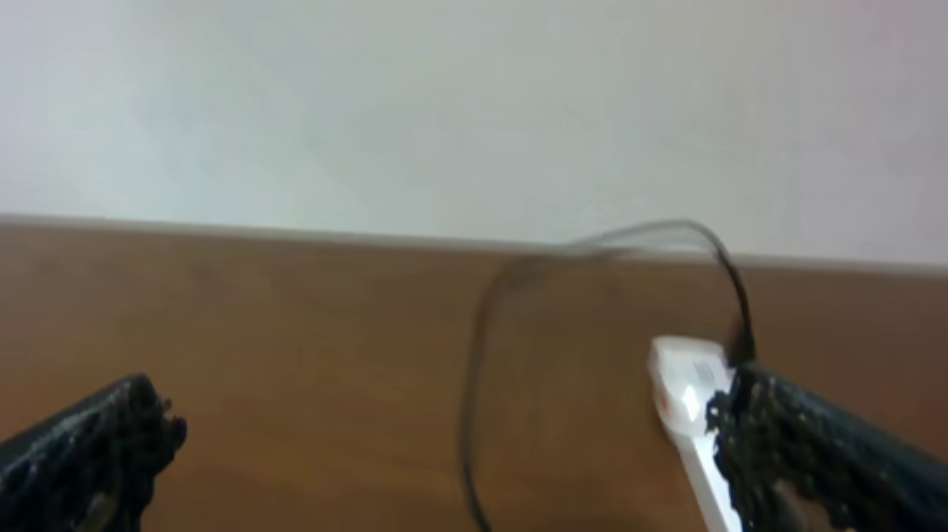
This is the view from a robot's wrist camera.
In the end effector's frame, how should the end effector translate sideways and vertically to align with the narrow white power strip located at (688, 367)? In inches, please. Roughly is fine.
6 in to the right, then 6 in down
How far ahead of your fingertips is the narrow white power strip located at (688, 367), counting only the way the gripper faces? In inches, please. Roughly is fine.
8 in
